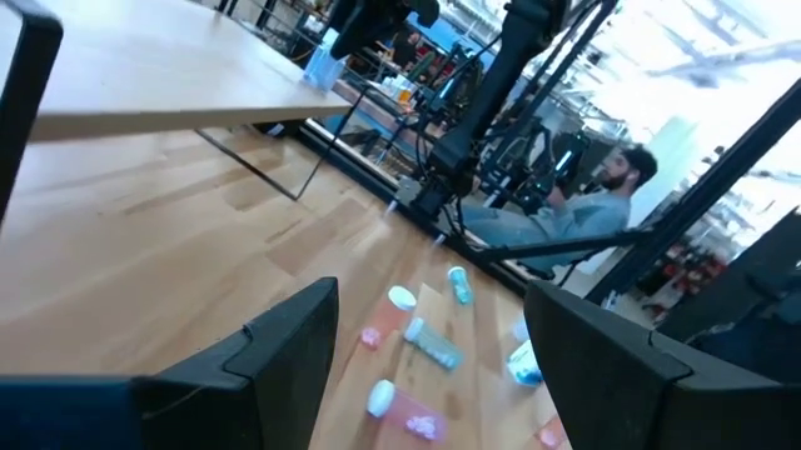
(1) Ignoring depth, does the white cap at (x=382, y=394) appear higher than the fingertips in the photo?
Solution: no
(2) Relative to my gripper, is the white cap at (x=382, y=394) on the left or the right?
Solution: left
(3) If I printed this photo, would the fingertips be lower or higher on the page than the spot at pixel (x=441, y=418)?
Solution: higher
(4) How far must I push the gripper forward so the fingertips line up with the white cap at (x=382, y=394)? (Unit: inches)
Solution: 6.2 in
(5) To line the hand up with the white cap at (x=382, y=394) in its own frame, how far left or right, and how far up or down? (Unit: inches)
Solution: left: 1.1 in / down: 6.9 in
